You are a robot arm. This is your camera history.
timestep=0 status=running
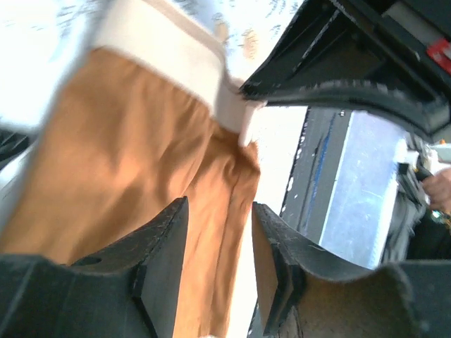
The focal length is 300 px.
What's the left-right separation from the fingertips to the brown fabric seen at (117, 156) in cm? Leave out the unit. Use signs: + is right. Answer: -5.4
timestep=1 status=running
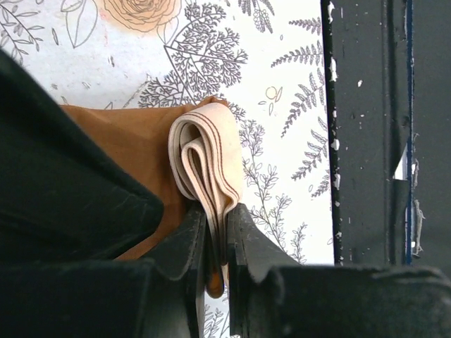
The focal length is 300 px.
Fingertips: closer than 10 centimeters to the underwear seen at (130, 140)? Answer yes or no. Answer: Yes.
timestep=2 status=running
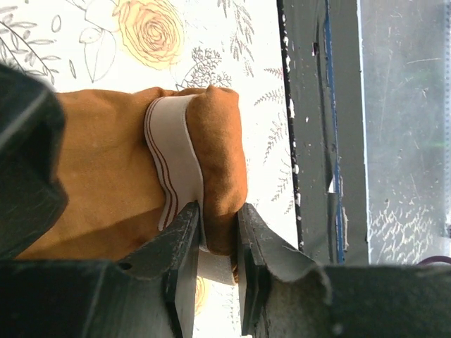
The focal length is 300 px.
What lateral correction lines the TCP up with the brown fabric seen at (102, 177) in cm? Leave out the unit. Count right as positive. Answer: -5.4
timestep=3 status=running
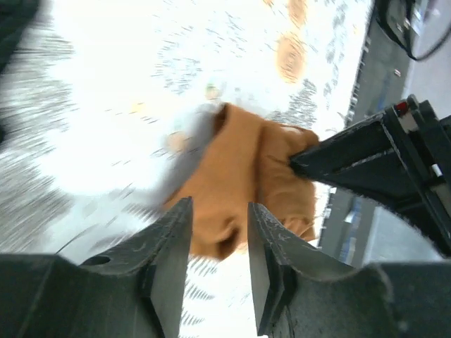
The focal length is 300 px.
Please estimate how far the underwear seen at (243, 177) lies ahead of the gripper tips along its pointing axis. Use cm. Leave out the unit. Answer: 5.3
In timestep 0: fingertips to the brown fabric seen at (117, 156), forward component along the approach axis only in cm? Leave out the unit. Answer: 2.4
